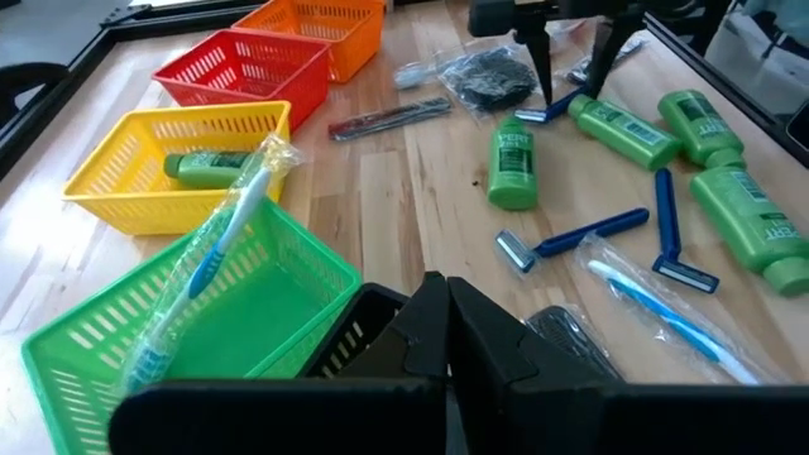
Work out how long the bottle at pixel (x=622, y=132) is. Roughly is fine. Roughly 4 in.
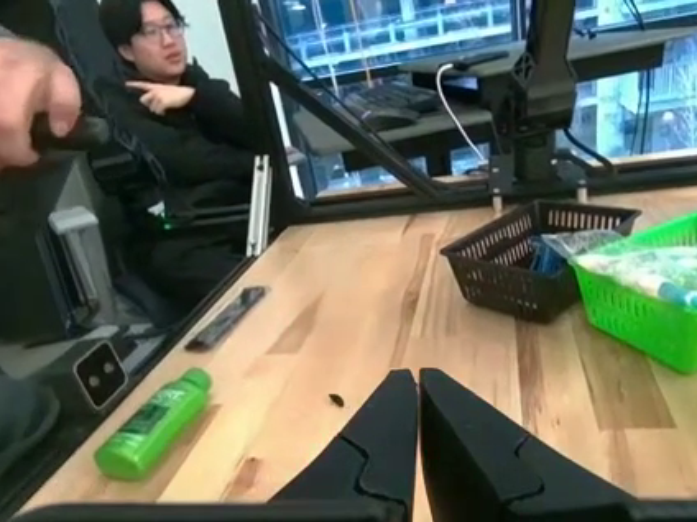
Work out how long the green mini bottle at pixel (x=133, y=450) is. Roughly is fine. Roughly 4 in.
